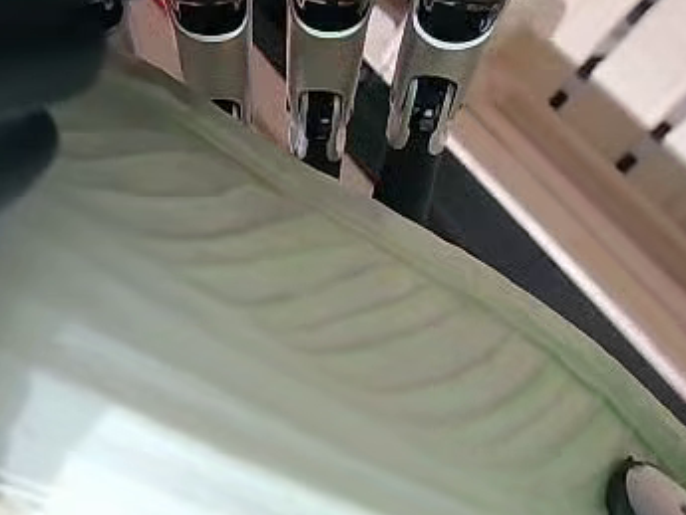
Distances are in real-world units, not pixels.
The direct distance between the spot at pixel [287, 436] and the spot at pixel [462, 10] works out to 8.6 centimetres.
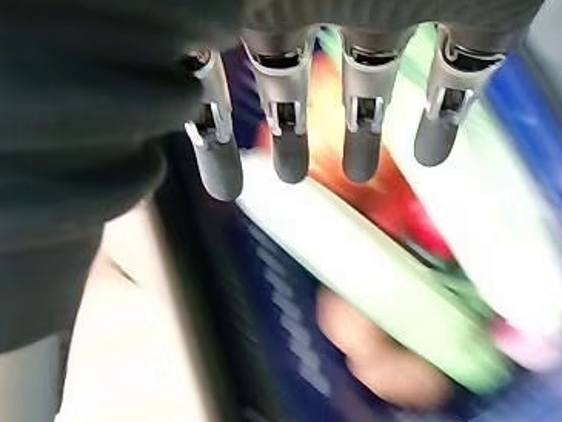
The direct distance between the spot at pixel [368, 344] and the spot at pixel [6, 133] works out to 46.0 centimetres.
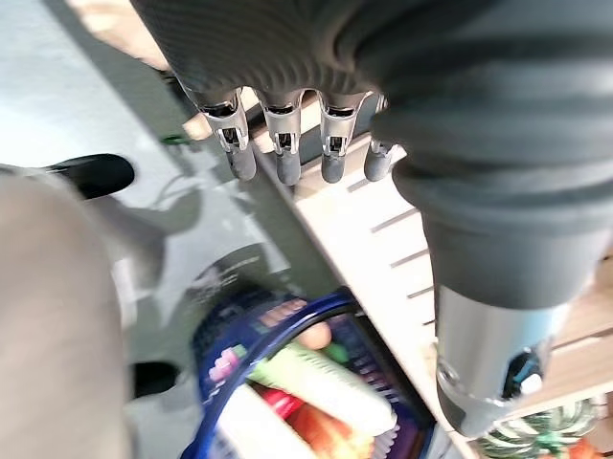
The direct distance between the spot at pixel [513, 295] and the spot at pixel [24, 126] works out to 70.3 centimetres.
